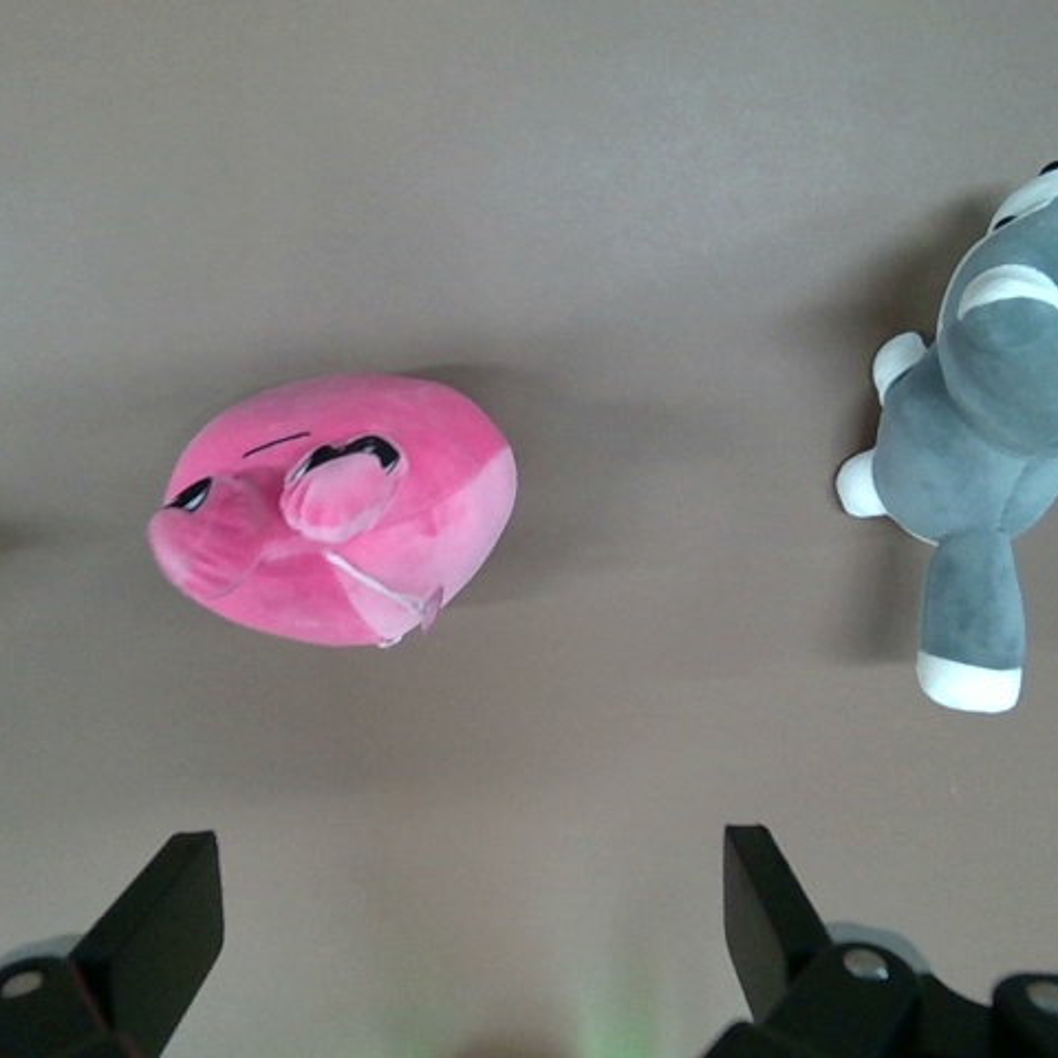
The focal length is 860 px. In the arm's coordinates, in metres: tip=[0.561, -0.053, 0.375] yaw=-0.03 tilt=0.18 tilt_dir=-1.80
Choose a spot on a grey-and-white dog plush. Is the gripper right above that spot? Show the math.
Grey-and-white dog plush: at (1032, 375)
Going straight down, the gripper lands at: (526, 452)
Error right in the image ~ 0.228 m
Error up in the image ~ 0.061 m
Image right, in the arm's axes = (cos(yaw), sin(yaw)) = (cos(-0.03), sin(-0.03)) = (1.000, -0.030)
Image up, in the arm's axes = (-sin(yaw), cos(yaw)) = (0.030, 1.000)
Move = error right * image right + error up * image up = 0.228 * (1.000, -0.030) + 0.061 * (0.030, 1.000) = (0.230, 0.054) m
Target = tip + move = (0.561, -0.053) + (0.230, 0.054) = (0.791, 0.001) m
Distance to move = sqrt(0.230**2 + 0.054**2) = 0.236 m
Lined up (within 0.02 m)? 0.236 >= 0.02, so no
